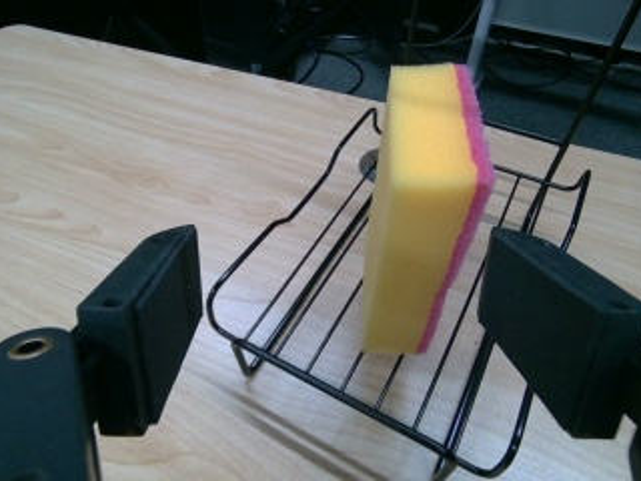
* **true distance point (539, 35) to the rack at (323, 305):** 182.2 cm
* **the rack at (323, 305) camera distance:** 26.7 cm
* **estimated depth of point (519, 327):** 8.8 cm
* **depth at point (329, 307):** 26.6 cm
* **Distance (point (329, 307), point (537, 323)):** 18.8 cm
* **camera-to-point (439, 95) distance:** 15.7 cm
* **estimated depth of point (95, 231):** 31.1 cm
